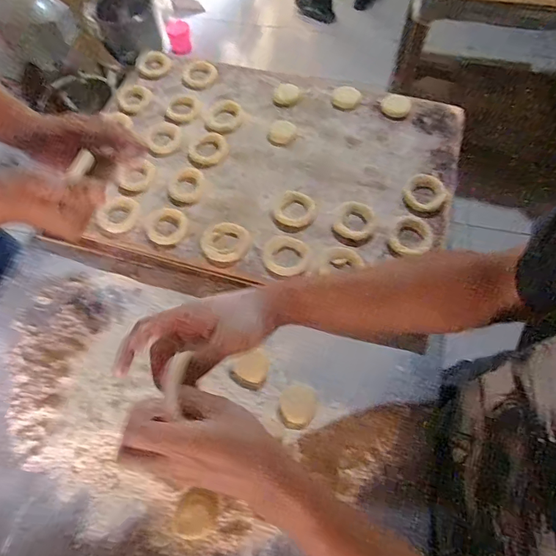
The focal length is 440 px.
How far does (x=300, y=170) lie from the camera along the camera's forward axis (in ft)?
2.289

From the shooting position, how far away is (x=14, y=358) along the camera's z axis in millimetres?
585

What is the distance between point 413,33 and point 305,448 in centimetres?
184.4

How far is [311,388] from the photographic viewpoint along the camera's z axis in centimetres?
56.6

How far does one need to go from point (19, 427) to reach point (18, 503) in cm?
8.6

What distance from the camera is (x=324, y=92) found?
771 mm

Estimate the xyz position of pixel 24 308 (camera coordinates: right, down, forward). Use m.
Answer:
(-0.359, 0.044, 0.619)

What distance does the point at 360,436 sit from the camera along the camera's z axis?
0.529 m

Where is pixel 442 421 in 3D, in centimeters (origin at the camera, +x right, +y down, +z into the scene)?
(19.8, 17.3, 52.9)

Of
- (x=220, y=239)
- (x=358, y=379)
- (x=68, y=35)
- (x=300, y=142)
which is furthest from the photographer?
(x=68, y=35)

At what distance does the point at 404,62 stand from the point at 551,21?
64.7 cm

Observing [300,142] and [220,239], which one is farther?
[300,142]

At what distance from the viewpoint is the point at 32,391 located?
0.557 metres

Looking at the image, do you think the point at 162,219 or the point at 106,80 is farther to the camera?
the point at 106,80

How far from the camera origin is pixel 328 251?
0.618m

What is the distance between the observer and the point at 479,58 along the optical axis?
197.4 centimetres

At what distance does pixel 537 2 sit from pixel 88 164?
1.496 meters

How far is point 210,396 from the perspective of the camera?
0.375 metres

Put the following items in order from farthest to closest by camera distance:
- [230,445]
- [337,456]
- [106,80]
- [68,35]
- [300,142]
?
[106,80] → [68,35] → [300,142] → [337,456] → [230,445]

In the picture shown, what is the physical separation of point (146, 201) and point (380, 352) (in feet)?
1.359

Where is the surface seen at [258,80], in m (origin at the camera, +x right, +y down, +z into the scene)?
(-0.036, -0.357, 0.791)

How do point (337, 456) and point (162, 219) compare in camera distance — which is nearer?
point (337, 456)

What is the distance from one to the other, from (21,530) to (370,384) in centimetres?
43.9
